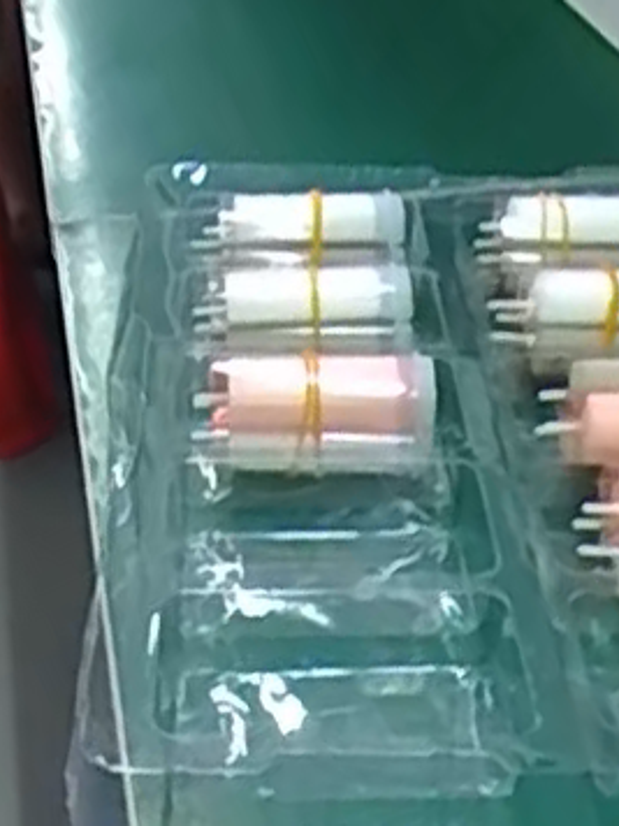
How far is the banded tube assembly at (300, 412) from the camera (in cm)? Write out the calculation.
Edges: (193, 403), (436, 403)
Actual size ~ 6.7 cm
Apparent size = 436 - 193 = 243 px
Focal length ~ 1350 px
Distance from the camera = focal length * actual size / apparent size = 1350 * 6.7 / 243 = 37.2 cm
